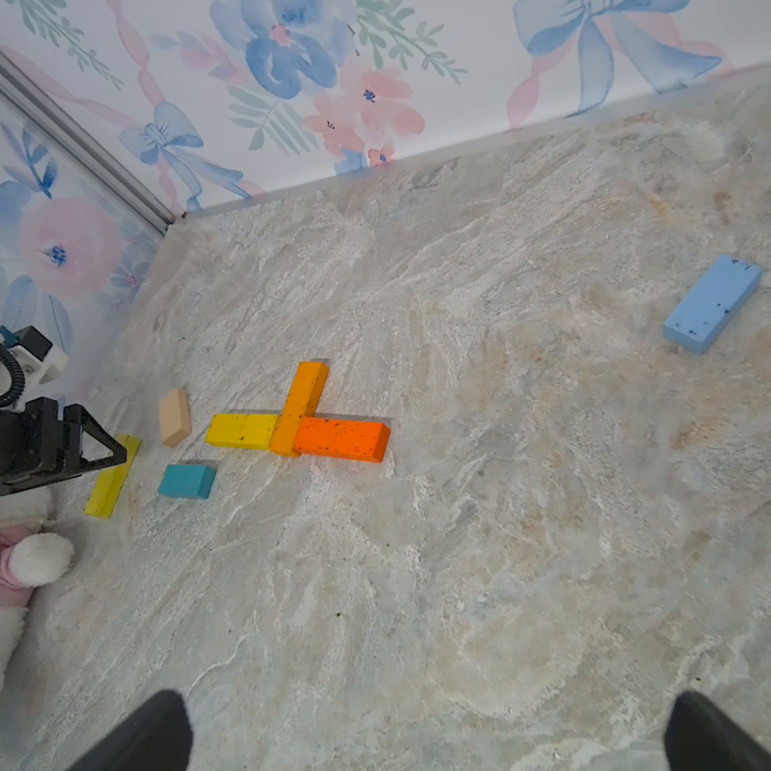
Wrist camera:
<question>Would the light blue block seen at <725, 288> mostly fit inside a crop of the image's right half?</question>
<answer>yes</answer>
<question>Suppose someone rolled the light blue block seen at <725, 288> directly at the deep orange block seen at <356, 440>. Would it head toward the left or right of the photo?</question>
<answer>left</answer>
